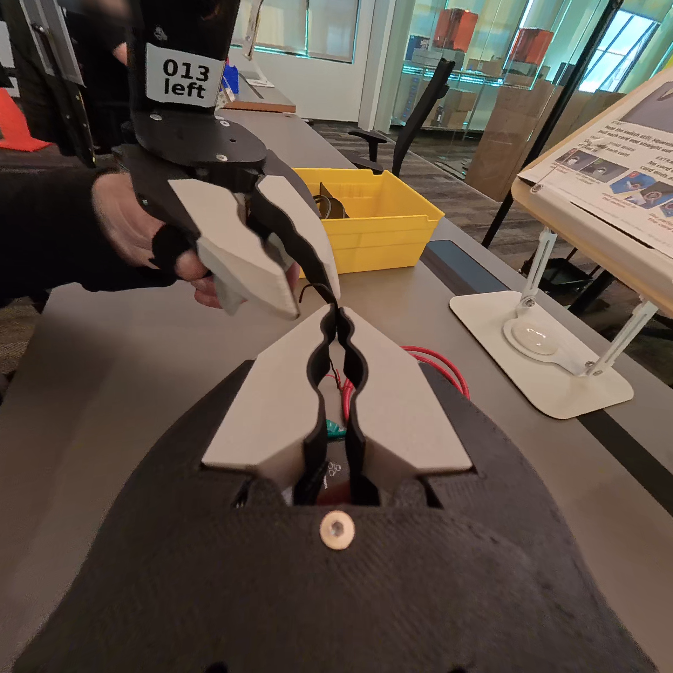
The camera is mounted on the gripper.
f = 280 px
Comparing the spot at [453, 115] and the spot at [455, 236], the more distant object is the spot at [453, 115].
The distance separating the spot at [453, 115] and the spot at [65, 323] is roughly 5858 mm.
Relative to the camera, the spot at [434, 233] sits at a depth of 639 mm.
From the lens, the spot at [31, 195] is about 216 mm away.
